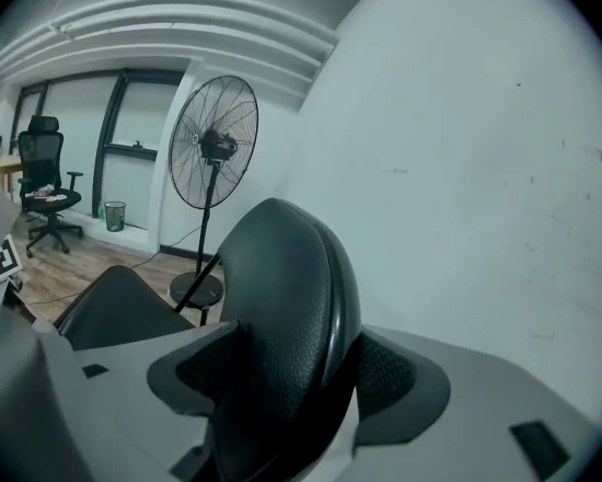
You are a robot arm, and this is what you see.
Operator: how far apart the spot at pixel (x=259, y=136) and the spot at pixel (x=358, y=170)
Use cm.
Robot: 123.2
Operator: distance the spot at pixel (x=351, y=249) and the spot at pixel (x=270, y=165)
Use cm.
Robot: 127.4
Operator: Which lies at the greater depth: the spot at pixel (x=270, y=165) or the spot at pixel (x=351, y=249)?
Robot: spot at pixel (x=270, y=165)
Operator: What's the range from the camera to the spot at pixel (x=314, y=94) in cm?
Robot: 92.6
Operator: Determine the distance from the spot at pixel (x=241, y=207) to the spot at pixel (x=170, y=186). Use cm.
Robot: 66.1
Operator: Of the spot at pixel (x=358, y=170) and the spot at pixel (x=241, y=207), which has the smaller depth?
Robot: spot at pixel (x=358, y=170)
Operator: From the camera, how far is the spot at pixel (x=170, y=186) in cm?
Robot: 115.3
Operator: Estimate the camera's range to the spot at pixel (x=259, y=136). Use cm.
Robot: 124.1
